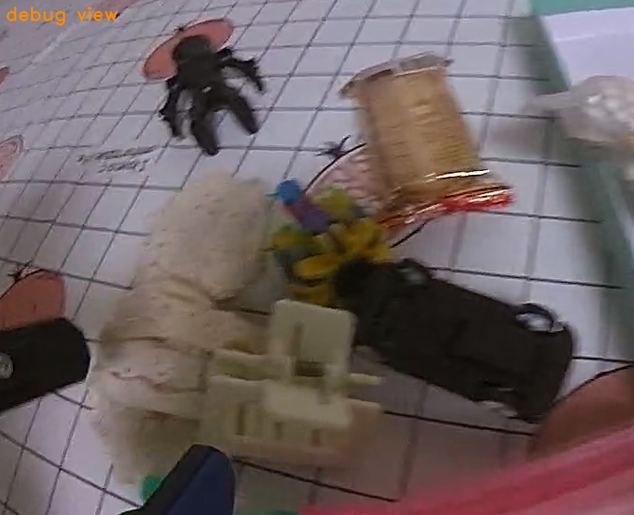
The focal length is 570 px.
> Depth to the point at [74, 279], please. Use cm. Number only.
27.6
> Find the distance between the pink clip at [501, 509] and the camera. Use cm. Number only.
13.4
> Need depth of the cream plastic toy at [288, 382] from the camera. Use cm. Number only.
14.5
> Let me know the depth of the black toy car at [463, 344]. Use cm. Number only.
16.1
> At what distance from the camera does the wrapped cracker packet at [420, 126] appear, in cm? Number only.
22.2
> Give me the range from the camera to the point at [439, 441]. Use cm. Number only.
17.2
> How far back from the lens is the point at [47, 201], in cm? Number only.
32.7
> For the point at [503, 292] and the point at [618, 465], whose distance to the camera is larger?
point at [503, 292]
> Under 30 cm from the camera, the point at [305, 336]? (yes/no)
Yes
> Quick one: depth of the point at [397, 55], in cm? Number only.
29.6
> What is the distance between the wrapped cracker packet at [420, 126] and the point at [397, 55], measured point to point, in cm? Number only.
9.4
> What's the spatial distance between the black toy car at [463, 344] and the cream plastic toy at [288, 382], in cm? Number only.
5.3
